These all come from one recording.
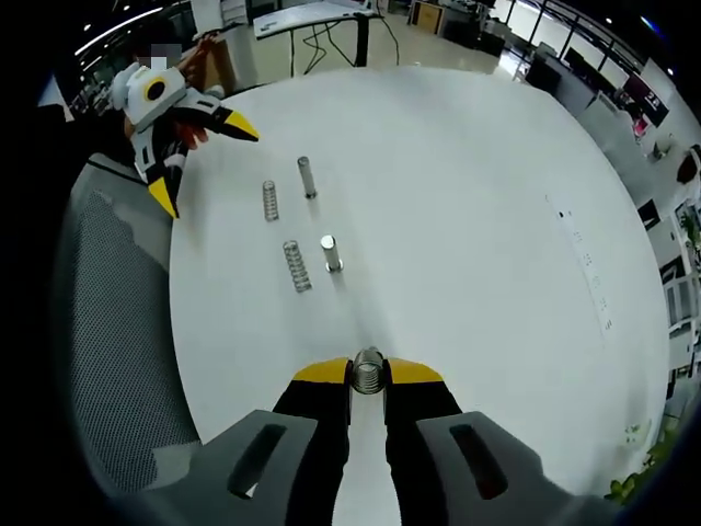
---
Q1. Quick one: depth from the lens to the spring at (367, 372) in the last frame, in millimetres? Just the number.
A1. 114

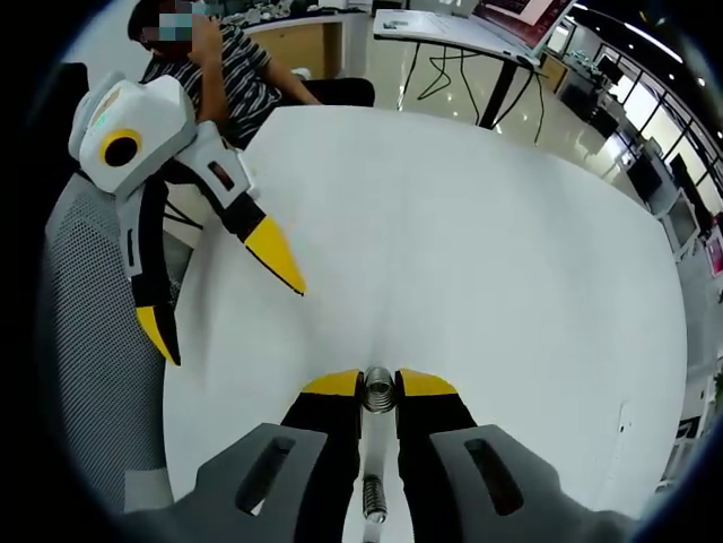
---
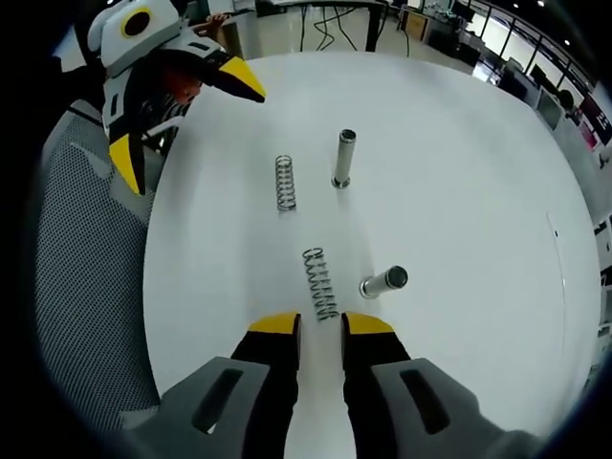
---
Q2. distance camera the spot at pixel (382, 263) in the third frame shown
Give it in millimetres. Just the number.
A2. 149

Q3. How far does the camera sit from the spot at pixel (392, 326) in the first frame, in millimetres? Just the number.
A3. 210

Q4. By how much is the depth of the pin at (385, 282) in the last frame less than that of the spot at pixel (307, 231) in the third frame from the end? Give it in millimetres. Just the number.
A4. 153

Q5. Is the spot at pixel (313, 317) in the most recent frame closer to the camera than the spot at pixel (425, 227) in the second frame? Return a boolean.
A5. True

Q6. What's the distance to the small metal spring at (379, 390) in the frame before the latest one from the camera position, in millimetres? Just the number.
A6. 107

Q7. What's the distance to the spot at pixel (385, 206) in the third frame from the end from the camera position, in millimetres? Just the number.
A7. 261

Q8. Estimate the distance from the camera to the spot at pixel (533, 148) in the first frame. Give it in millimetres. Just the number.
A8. 338

